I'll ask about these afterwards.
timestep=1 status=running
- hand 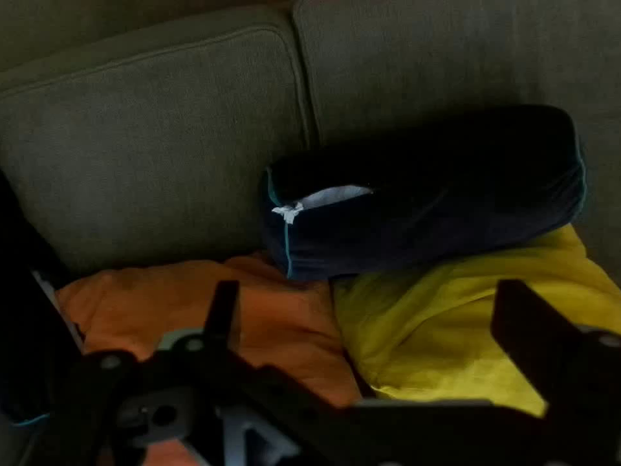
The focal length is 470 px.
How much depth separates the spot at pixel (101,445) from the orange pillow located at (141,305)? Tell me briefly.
It's 54.5 cm farther away.
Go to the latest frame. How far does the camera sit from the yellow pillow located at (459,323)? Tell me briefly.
Close to 56.9 cm.
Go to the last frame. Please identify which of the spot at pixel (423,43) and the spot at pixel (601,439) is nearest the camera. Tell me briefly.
Closer: the spot at pixel (601,439)
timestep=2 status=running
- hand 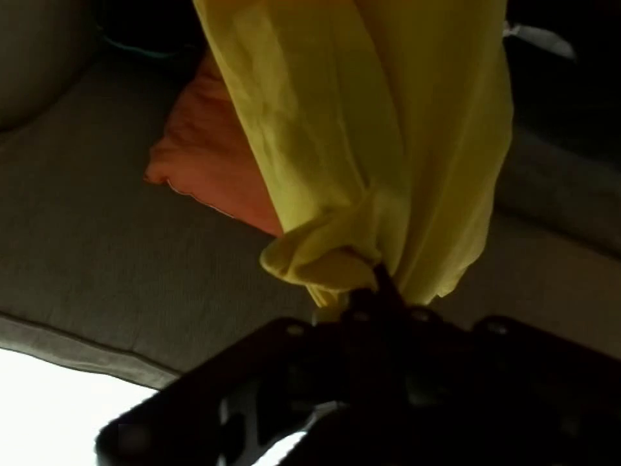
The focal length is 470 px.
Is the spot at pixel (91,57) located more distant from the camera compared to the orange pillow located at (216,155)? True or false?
True
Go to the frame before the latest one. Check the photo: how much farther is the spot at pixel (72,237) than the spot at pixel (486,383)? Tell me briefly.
Something like 14.6 cm.
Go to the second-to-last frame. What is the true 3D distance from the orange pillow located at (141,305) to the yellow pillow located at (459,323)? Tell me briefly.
My estimate is 40.5 cm.
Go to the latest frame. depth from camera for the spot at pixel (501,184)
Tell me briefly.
Depth: 90.5 cm.
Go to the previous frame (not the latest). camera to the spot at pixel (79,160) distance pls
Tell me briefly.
It's about 63.2 cm away.
